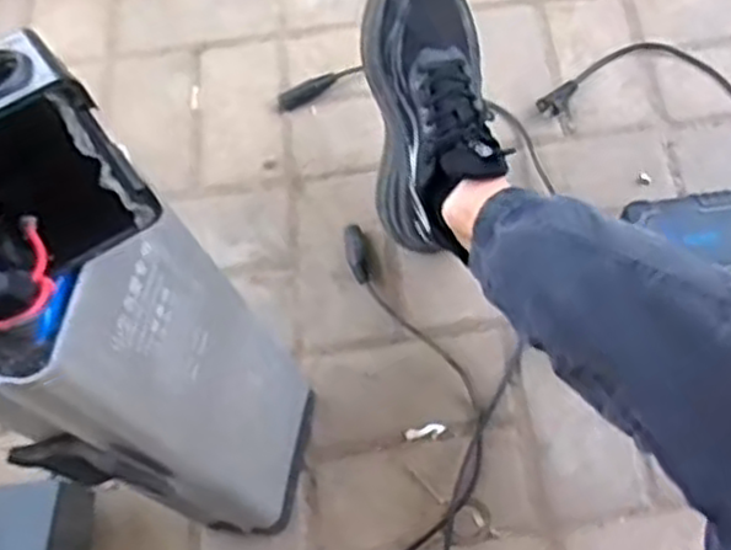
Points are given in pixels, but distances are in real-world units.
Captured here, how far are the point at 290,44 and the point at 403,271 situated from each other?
0.324 m

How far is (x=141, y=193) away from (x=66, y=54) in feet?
2.278

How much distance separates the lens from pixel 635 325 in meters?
0.509

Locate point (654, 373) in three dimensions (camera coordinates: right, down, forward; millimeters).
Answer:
(173, 59, 486)

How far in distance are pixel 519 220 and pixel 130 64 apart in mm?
558

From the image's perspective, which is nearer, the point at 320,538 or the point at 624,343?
the point at 624,343

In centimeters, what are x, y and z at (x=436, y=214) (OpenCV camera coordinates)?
(6.7, -5.3, 76.3)

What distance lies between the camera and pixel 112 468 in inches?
20.50

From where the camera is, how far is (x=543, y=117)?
0.899m

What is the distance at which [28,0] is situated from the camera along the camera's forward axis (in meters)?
1.099

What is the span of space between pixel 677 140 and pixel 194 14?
0.573 m

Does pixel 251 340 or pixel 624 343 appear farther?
pixel 251 340

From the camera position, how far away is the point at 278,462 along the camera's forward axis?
724 millimetres

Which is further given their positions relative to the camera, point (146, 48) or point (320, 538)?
point (146, 48)

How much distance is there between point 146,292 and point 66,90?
0.146m

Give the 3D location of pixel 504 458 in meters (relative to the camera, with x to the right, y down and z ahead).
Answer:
(0.128, 0.166, 0.758)

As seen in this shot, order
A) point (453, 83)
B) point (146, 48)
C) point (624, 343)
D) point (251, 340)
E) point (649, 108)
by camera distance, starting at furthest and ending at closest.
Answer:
point (146, 48), point (649, 108), point (453, 83), point (251, 340), point (624, 343)

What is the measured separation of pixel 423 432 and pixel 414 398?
3.4 centimetres

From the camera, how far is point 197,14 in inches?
41.17

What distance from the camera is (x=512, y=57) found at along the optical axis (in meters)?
0.949

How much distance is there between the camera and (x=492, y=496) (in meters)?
0.745

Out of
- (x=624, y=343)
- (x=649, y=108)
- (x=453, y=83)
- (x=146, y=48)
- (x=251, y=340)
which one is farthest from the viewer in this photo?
(x=146, y=48)

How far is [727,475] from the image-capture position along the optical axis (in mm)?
426
